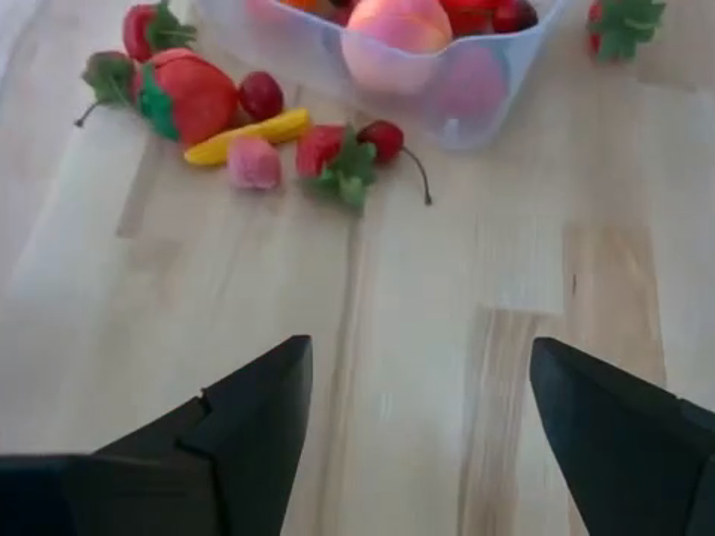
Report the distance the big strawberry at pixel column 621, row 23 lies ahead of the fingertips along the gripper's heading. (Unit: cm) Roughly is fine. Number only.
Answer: 19
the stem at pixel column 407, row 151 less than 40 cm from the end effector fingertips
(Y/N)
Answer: Y
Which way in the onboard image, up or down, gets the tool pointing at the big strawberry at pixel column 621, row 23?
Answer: up
